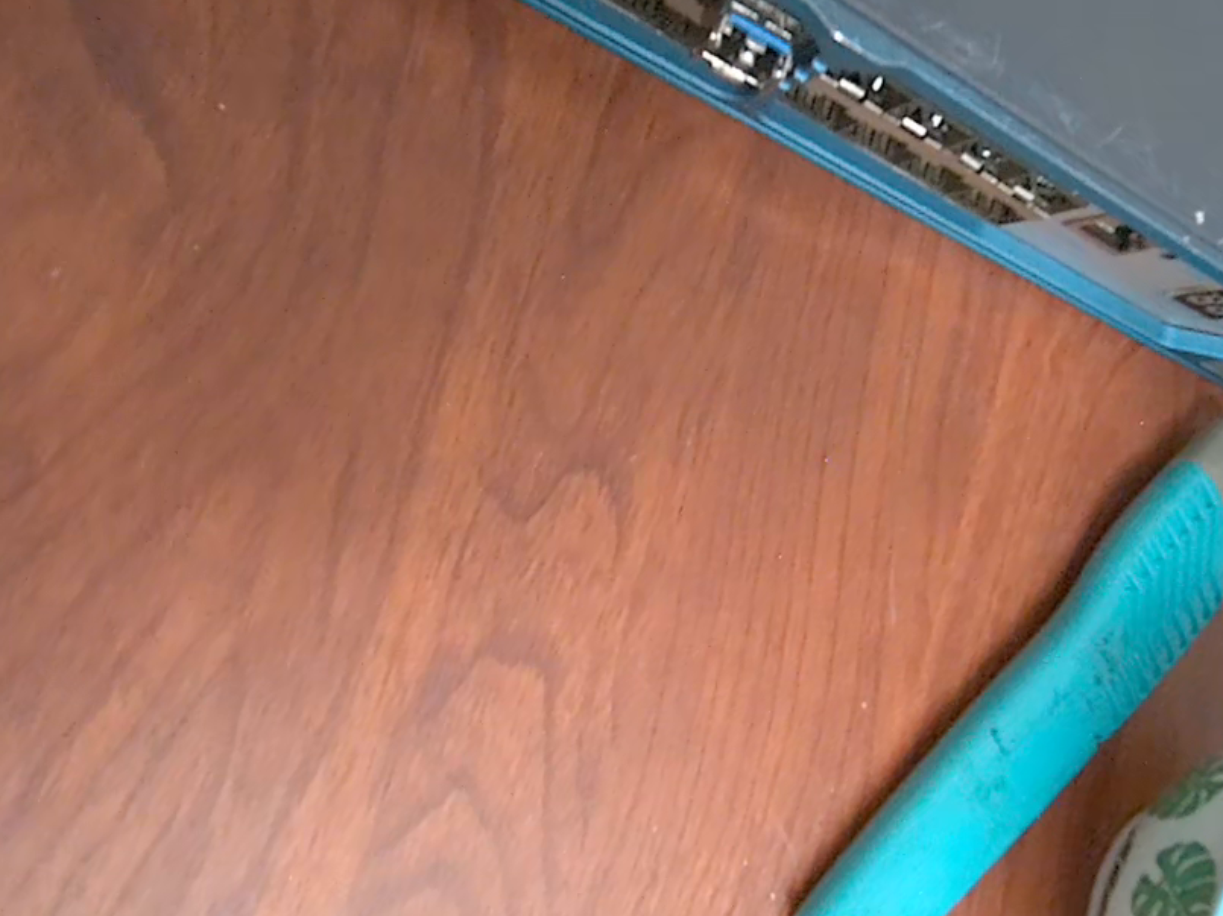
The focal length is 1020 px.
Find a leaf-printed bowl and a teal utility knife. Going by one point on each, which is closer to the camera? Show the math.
Leaf-printed bowl: at (1176, 866), depth ≈ 20.7 cm
Teal utility knife: at (1176, 549), depth ≈ 23.6 cm
Depths: 20.7 < 23.6
Closer to the camera: leaf-printed bowl
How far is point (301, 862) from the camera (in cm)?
16.2
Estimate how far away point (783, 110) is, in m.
0.19
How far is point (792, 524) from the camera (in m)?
0.20
